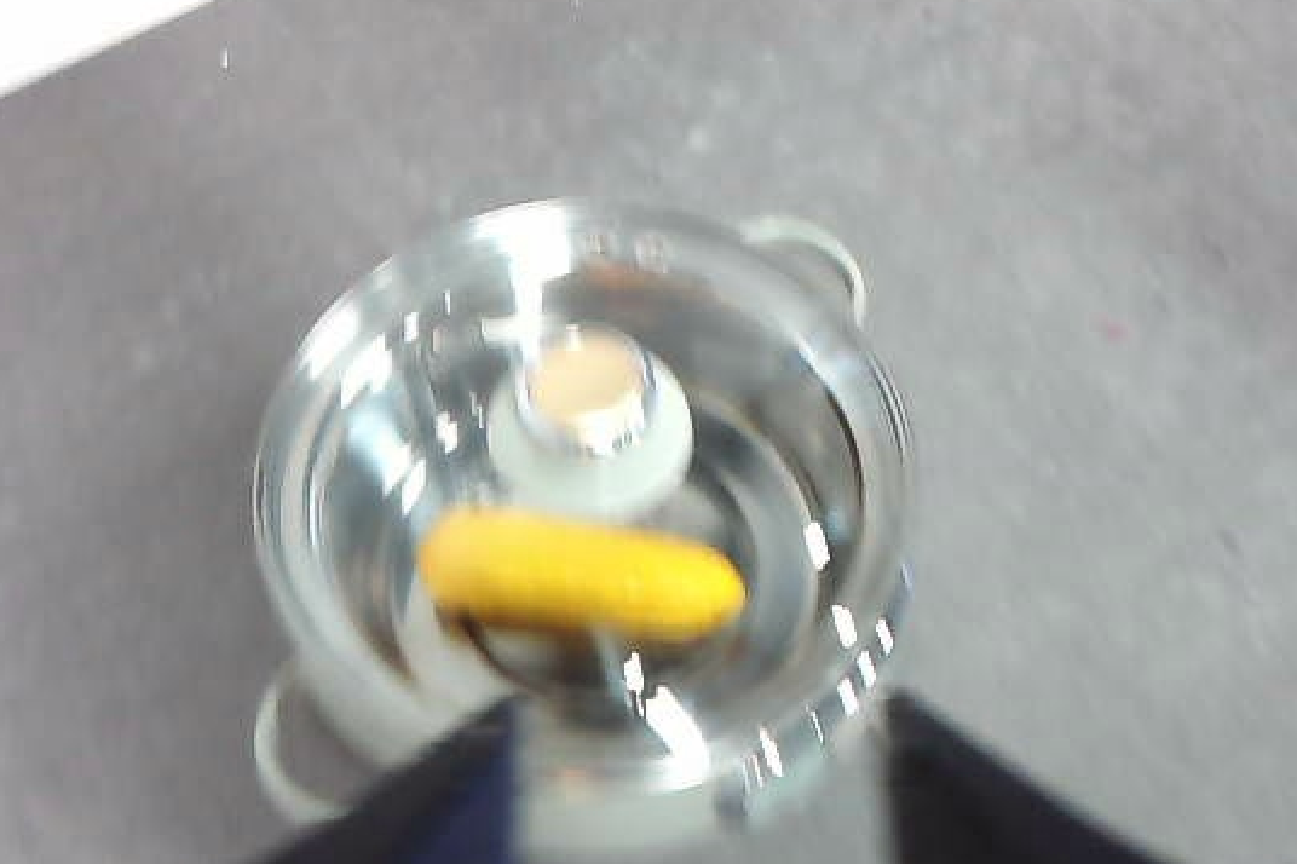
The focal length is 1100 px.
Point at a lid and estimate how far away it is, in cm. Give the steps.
Pixel: (366, 407)
Opposite edges: (252, 509), (906, 548)
Size in pixels = √((906 - 252)² + (548 - 509)²) = 655 px
True size ≈ 23.8 cm
Distance = focal length × true size / size in pixels = 1100 × 23.8 / 655 = 40.0 cm
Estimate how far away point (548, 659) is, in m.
0.477
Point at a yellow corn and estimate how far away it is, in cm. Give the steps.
Pixel: (586, 572)
Opposite edges: (420, 554), (743, 606)
Size in pixels = √((743 - 420)² + (606 - 554)²) = 327 px
True size ≈ 13.5 cm
Distance = focal length × true size / size in pixels = 1100 × 13.5 / 327 = 45.4 cm
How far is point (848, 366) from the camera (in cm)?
44.0
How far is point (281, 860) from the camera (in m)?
0.091
